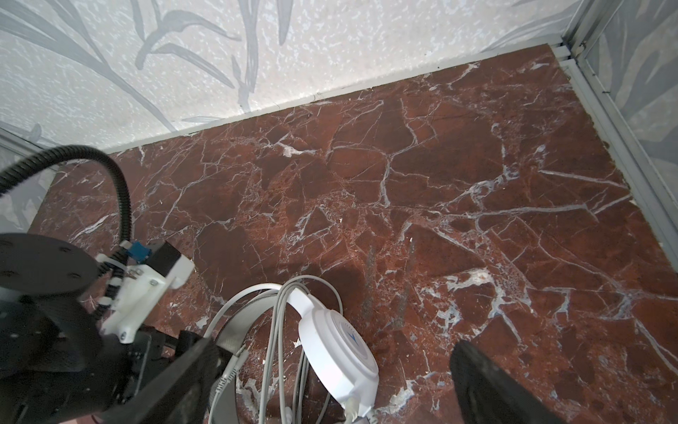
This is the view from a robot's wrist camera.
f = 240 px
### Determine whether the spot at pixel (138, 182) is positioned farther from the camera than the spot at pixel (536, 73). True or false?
True.

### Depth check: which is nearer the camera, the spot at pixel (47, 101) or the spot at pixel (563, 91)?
The spot at pixel (563, 91).

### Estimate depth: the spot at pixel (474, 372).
About 0.079 metres.

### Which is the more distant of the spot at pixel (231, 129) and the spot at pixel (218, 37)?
The spot at pixel (231, 129).

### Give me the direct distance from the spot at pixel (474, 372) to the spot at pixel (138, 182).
About 0.654 metres.

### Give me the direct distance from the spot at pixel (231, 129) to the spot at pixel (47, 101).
About 0.402 metres.

